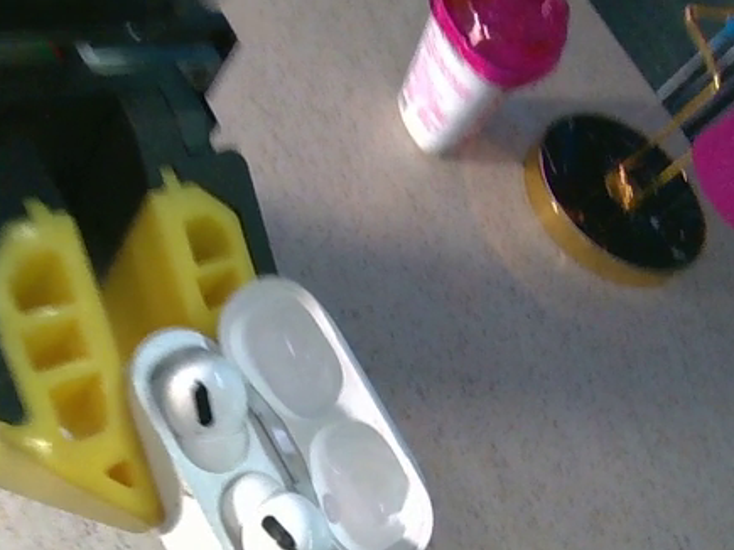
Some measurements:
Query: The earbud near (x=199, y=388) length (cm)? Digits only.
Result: 2.3
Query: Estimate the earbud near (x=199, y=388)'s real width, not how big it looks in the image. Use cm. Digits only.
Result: 1.5
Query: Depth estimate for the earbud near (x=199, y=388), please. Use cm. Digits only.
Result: 11.6
